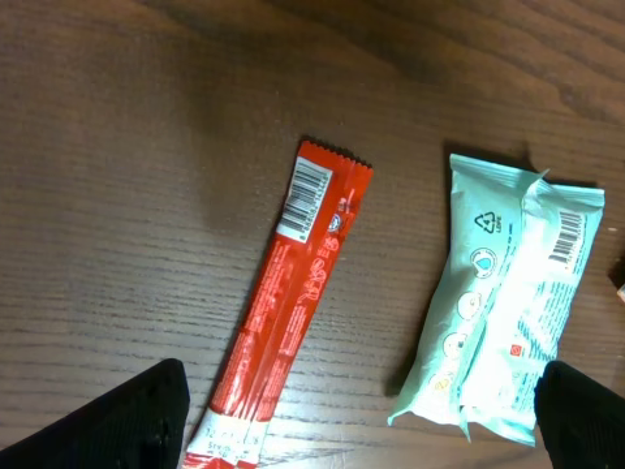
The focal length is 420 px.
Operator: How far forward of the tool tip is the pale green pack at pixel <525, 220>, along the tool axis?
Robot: 9.6 cm
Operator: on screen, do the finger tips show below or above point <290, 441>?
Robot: above
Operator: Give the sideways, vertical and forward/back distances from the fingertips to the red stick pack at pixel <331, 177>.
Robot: left by 1.1 cm, then up by 1.5 cm, then forward by 10.1 cm
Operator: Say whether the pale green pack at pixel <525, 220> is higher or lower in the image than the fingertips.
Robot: higher
